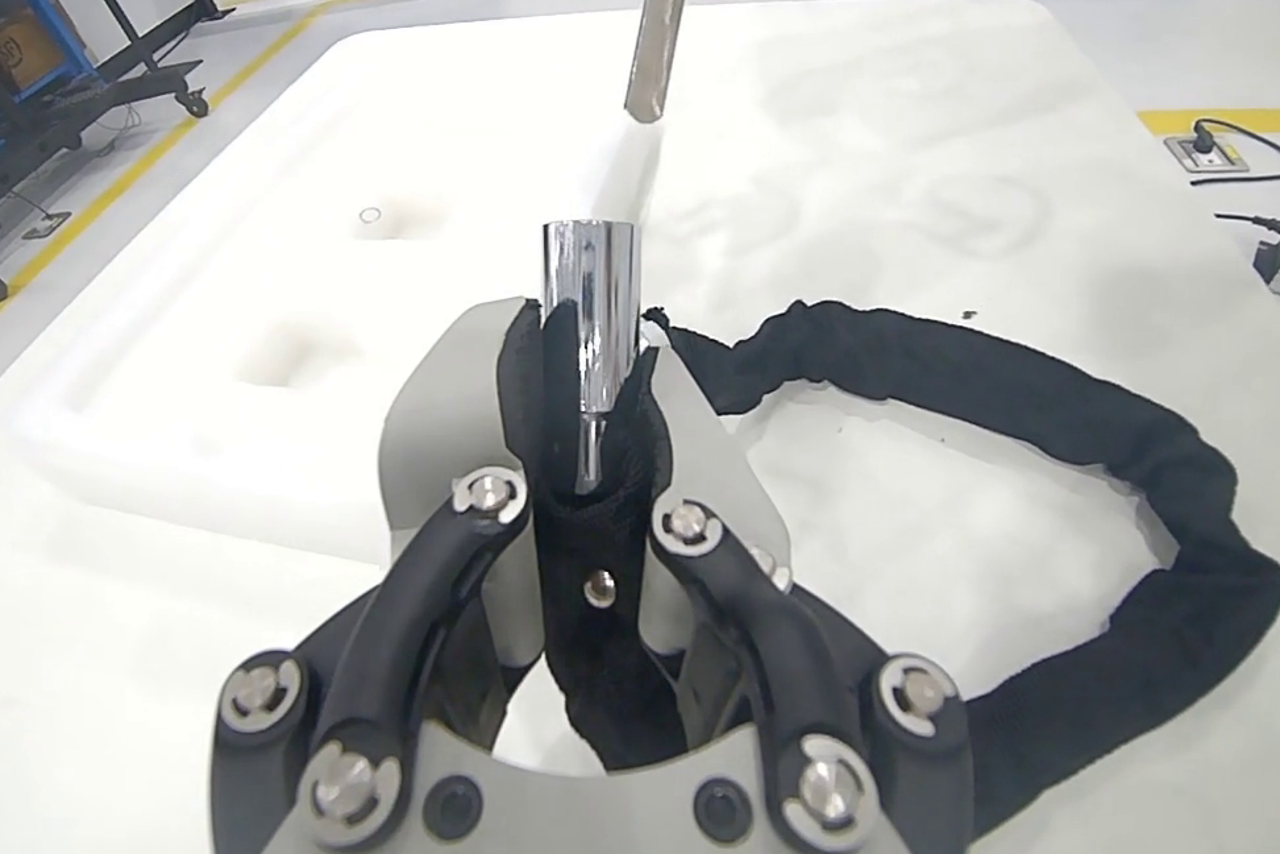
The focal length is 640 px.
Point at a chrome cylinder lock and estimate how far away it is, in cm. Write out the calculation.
Pixel: (589, 293)
Edges: (590, 220), (595, 483)
Size in pixels = sqrt((595 - 590)^2 + (483 - 220)^2) = 263 px
True size: about 4.9 cm
Depth = focal length * true size / size in pixels = 640 * 4.9 / 263 = 11.9 cm
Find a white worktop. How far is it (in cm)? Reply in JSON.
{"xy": [55, 712], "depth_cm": 19.2}
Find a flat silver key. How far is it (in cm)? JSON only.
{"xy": [659, 12], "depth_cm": 10.8}
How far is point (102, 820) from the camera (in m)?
0.169
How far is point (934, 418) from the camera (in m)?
0.229
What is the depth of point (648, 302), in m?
0.290
